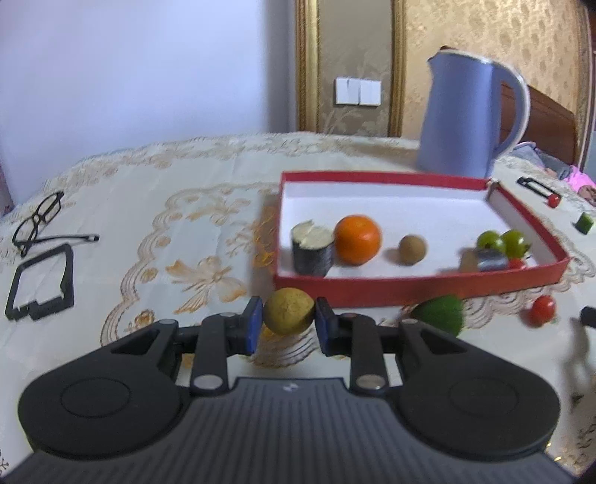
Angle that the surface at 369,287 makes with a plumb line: 2 degrees
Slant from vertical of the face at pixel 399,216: 89 degrees
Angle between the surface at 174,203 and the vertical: 90 degrees
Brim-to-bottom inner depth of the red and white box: 1.2 inches
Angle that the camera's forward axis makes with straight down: 55 degrees
